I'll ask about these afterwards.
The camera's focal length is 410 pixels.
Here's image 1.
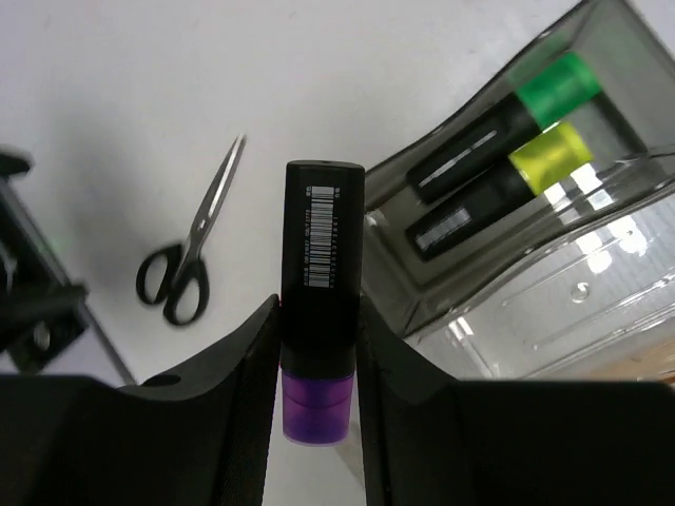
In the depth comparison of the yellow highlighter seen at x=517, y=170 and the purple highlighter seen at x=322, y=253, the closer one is the purple highlighter.
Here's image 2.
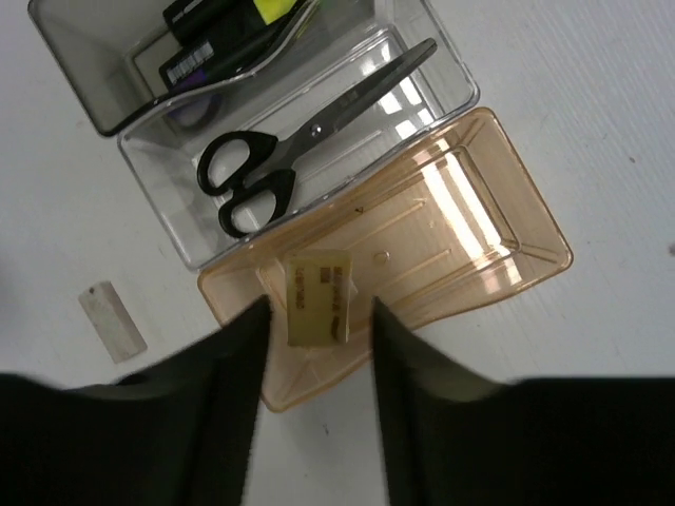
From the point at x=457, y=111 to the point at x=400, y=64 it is 4 cm.
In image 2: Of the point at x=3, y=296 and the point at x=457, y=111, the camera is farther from the point at x=3, y=296.
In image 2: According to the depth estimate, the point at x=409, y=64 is 19 cm from the camera.
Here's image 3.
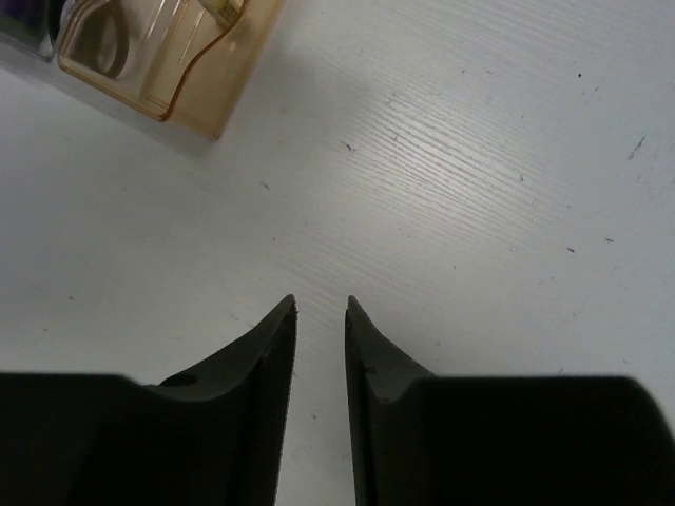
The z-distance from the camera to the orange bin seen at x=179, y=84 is 22 cm.
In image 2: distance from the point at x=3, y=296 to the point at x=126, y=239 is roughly 11 cm
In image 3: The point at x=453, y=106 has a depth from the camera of 26 cm.
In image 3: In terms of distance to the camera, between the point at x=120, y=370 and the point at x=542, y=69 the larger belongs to the point at x=120, y=370.
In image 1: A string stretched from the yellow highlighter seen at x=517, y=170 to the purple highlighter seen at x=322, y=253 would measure 15 cm.
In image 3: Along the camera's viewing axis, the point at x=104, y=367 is 31 cm out.
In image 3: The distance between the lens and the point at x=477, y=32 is 25 cm.
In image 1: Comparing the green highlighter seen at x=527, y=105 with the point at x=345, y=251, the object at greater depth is the green highlighter seen at x=527, y=105.
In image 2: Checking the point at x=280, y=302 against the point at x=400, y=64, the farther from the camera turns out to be the point at x=280, y=302.
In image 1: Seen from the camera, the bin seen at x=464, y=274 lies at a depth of 25 cm.
